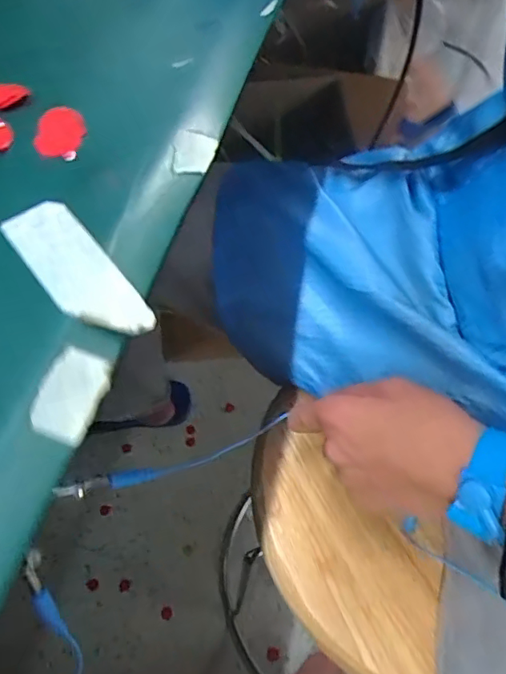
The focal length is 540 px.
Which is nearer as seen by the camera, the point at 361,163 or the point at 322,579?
the point at 322,579

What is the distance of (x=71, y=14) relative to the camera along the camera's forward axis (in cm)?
25.7

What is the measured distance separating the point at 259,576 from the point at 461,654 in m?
0.524

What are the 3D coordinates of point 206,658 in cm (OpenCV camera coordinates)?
(-6.4, 43.3, 73.9)

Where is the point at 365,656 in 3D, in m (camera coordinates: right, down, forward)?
(0.073, 0.211, 0.367)

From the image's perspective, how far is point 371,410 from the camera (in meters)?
0.336

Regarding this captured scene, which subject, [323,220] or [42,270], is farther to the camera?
[323,220]

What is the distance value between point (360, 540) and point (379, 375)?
125mm

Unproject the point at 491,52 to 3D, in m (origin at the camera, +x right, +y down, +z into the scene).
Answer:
(0.557, -0.666, 1.295)

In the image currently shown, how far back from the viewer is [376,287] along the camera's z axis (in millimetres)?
357

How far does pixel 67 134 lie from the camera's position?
0.188 meters

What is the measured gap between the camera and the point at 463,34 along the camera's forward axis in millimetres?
1266

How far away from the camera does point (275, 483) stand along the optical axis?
428 millimetres

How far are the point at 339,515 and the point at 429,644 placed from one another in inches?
3.83

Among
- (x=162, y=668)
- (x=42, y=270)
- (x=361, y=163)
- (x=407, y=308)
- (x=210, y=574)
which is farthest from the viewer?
(x=210, y=574)

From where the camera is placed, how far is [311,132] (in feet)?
2.738

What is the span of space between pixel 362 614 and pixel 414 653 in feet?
0.126

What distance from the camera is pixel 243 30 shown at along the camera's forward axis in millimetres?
228

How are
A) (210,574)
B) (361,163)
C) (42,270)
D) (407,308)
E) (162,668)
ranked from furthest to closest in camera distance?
(210,574) → (162,668) → (361,163) → (407,308) → (42,270)

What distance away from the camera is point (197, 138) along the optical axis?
193mm

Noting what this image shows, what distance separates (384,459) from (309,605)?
133 millimetres

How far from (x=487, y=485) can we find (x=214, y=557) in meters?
0.605

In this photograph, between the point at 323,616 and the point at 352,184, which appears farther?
the point at 352,184
